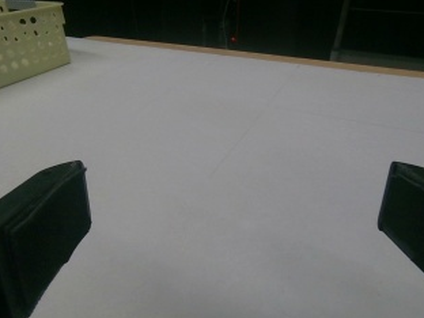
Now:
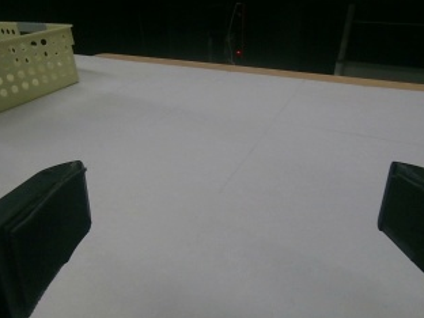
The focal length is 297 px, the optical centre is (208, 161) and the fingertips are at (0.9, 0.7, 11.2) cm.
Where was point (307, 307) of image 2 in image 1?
[299, 295]
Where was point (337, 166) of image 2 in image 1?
[332, 152]
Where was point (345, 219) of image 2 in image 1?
[340, 206]
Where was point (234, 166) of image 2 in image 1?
[225, 152]
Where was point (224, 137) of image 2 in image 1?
[216, 122]
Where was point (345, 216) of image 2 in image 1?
[340, 203]
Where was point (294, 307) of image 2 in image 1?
[285, 295]
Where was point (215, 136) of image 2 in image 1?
[206, 121]
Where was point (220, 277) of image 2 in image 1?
[209, 265]
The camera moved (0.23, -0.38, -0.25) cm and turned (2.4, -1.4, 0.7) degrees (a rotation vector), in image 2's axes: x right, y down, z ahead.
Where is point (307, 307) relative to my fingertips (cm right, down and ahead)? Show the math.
In image 1: (299, 295)
Lens distortion: small
With the camera's turn undone = (299, 295) rotated by (-2.4, 1.4, -0.7) degrees = (311, 310)
Parallax in x = 311 - 307 = 4 px, too small to triangulate
Depth ≈ 14.6 cm
Right of the camera = (x - centre x) · depth / focal length = (307 - 208) · 14.6 / 297 = 4.9 cm
Down from the camera = (y - centre y) · depth / focal length = (307 - 161) · 14.6 / 297 = 7.2 cm
From the fingertips = (right, down, depth) - fingertips = (4.9, 7.2, 14.6) - (0.9, 0.7, 11.2) = (4.0, 6.5, 3.4) cm
Between the fingers? no
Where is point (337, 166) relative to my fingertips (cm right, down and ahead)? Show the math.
In image 1: (332, 152)
Lens distortion: small
With the camera's turn undone = (332, 152) rotated by (-2.4, 1.4, -0.7) degrees = (341, 163)
Parallax in x = 341 - 337 = 4 px, too small to triangulate
Depth ≈ 24.7 cm
Right of the camera = (x - centre x) · depth / focal length = (337 - 208) · 24.7 / 297 = 10.7 cm
Down from the camera = (y - centre y) · depth / focal length = (166 - 161) · 24.7 / 297 = 0.4 cm
From the fingertips = (right, down, depth) - fingertips = (10.7, 0.4, 24.7) - (0.9, 0.7, 11.2) = (9.8, -0.3, 13.5) cm
Between the fingers? no
